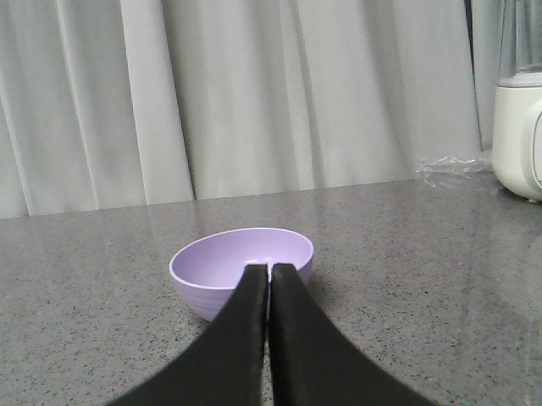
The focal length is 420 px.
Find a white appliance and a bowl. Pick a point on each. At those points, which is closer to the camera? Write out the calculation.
White appliance: at (518, 128), depth ≈ 58.1 cm
Bowl: at (223, 269), depth ≈ 43.8 cm
Comparison: 43.8 < 58.1
Answer: bowl
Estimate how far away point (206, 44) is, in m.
0.783
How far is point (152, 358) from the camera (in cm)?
35.0
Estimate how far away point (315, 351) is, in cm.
7.5
